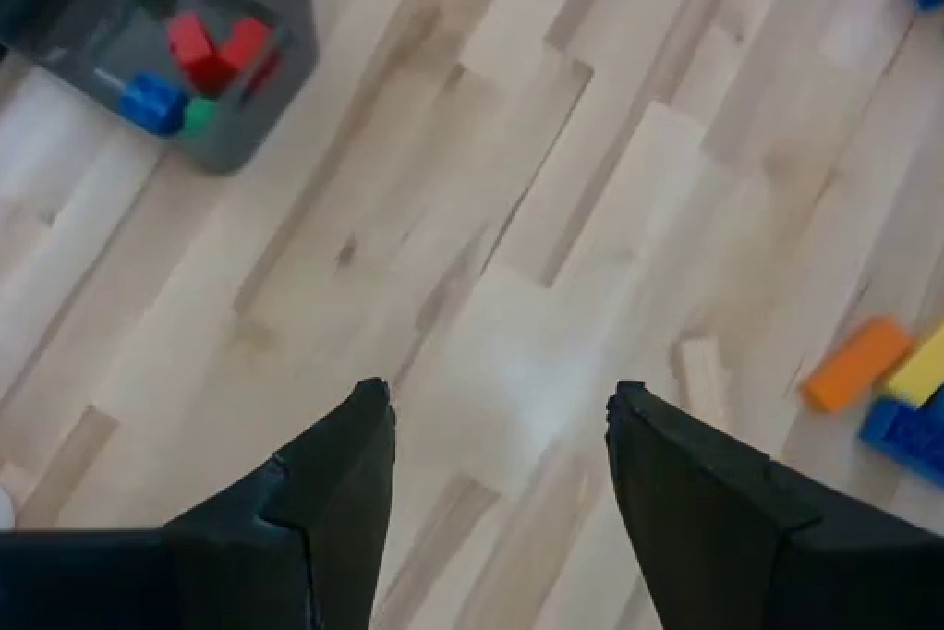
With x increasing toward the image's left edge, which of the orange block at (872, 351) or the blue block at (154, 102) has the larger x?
The blue block
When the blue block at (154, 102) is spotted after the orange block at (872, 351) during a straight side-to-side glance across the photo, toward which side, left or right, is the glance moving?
Left
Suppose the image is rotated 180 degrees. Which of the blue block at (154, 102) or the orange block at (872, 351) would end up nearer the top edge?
The orange block
